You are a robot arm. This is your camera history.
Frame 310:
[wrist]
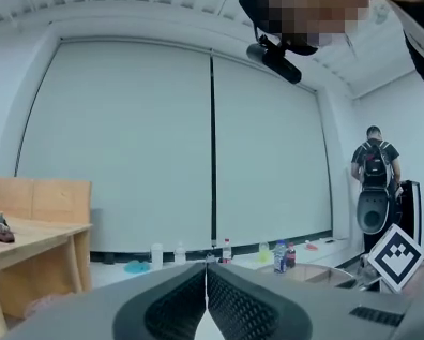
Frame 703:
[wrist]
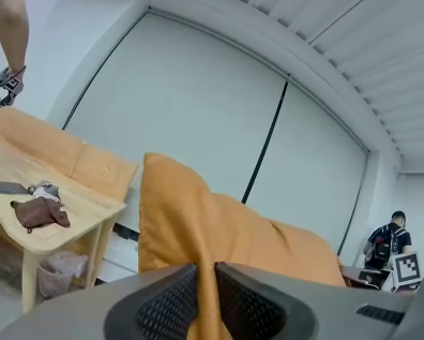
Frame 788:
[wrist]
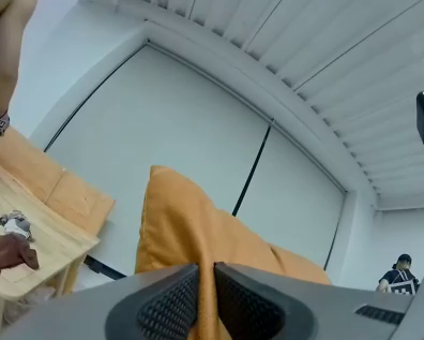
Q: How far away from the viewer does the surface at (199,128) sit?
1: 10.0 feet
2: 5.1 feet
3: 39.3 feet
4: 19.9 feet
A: 2
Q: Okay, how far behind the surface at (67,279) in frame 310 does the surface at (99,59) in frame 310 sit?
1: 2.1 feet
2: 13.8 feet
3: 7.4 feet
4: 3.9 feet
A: 1
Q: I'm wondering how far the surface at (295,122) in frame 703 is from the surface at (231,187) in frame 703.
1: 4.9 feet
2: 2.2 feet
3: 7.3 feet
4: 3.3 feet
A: 4
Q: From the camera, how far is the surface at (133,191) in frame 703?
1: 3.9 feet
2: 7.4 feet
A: 1
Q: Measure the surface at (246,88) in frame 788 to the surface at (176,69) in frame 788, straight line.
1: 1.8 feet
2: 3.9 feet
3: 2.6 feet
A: 3
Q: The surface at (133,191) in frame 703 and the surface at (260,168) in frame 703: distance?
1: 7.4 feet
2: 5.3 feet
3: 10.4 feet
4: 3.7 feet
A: 4
